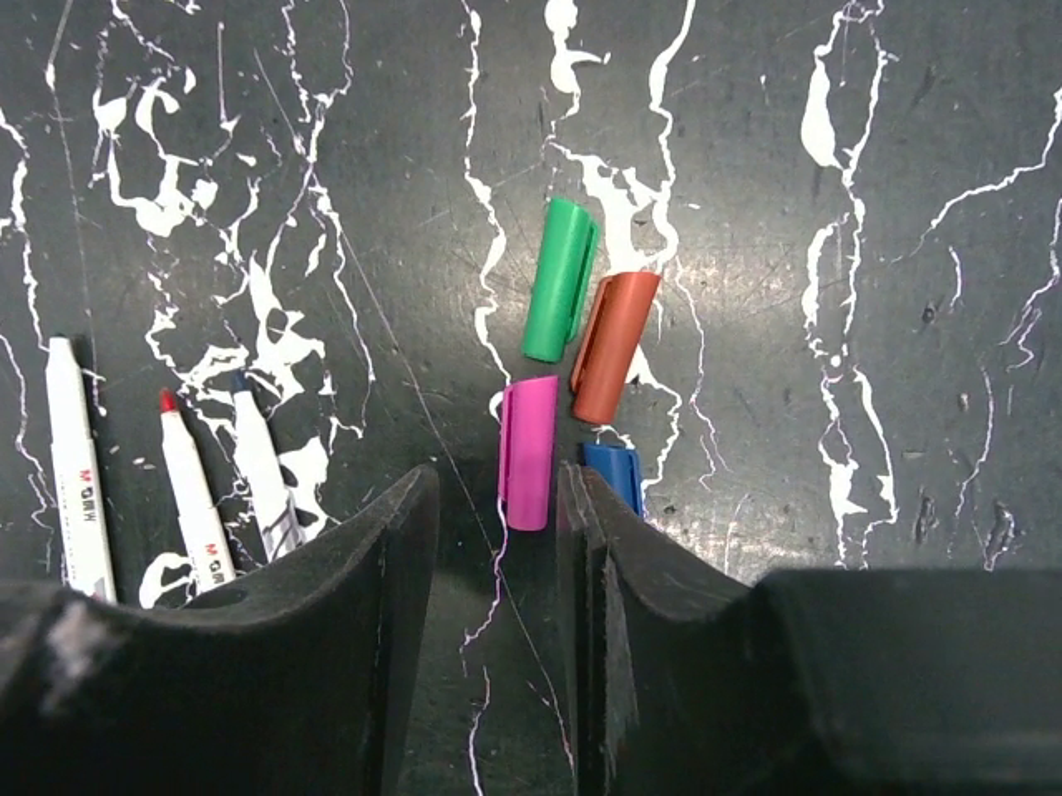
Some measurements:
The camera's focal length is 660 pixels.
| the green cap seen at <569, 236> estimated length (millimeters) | 41 |
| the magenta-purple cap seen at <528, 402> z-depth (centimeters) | 17 |
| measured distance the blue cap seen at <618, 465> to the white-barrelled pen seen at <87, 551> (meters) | 0.15 |
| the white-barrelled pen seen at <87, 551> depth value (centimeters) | 18 |
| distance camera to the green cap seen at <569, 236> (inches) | 7 |
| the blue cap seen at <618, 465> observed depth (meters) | 0.17 |
